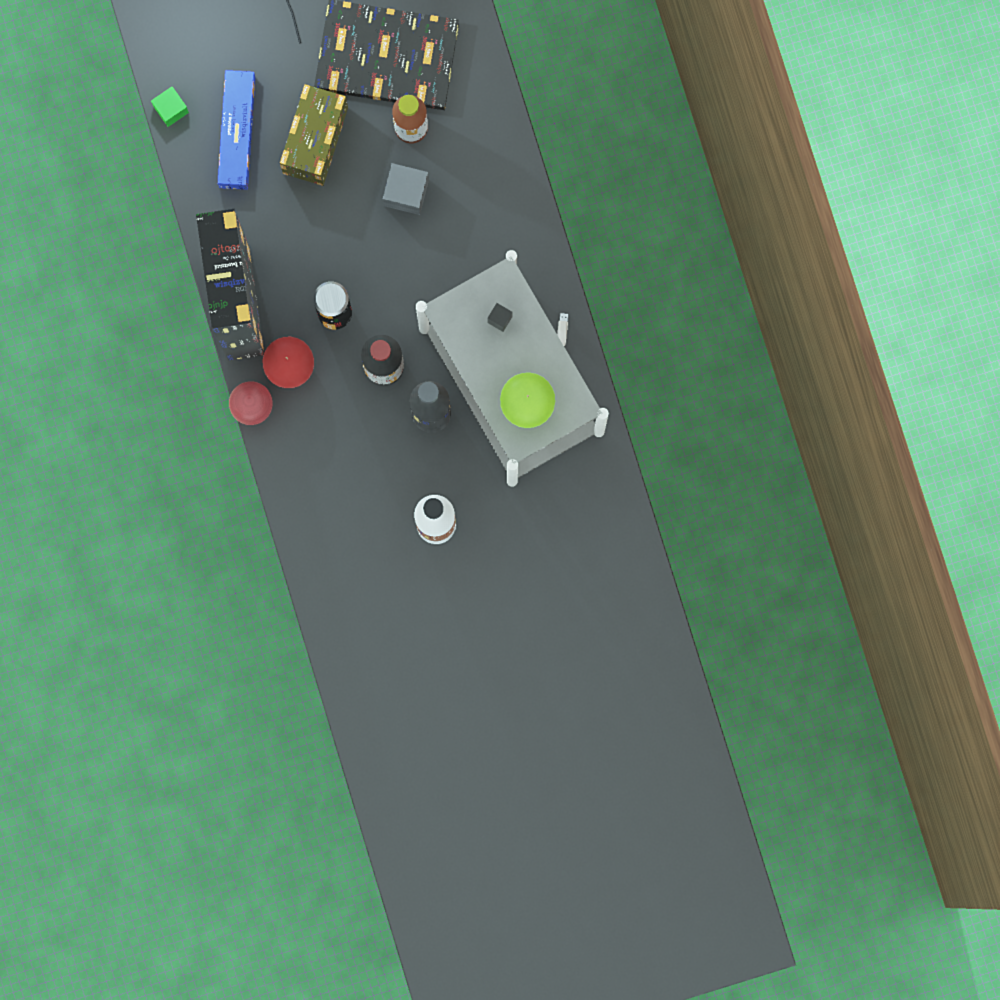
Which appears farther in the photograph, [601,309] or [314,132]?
[601,309]

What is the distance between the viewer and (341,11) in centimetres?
538.5

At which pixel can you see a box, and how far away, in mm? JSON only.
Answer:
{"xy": [314, 135], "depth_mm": 5306}

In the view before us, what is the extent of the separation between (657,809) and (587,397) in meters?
0.647

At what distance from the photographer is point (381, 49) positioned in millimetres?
5378

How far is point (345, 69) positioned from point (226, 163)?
237 millimetres

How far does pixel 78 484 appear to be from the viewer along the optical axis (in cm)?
595.4

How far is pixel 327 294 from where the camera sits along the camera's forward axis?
17.133 ft

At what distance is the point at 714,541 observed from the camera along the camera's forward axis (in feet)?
19.493

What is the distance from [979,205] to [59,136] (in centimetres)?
160.3

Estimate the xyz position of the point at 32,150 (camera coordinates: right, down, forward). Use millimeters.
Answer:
(-813, -608, 6020)

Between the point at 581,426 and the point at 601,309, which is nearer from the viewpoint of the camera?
the point at 581,426

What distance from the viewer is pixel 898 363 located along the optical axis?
19.607 feet

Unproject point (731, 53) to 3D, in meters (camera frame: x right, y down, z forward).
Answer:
(0.354, -0.684, 5.300)

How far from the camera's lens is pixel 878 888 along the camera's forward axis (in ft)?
19.273

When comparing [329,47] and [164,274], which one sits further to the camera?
[164,274]

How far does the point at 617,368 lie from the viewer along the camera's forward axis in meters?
5.976

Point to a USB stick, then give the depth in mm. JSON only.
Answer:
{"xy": [563, 328], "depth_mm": 5342}

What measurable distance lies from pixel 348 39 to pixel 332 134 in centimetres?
17.4
